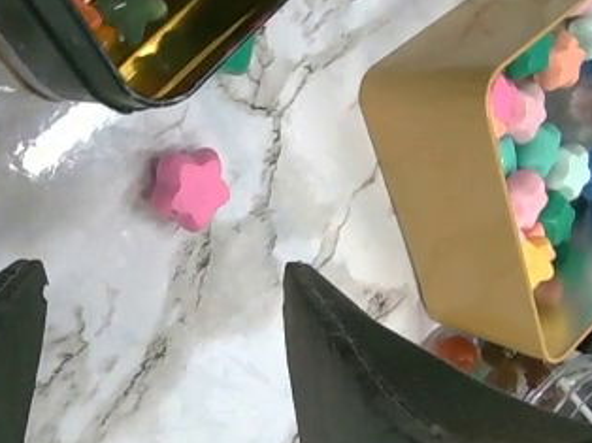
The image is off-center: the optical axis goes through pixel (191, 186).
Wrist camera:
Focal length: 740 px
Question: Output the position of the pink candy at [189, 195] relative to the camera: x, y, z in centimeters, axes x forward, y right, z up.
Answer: 20.6, -0.1, -0.2

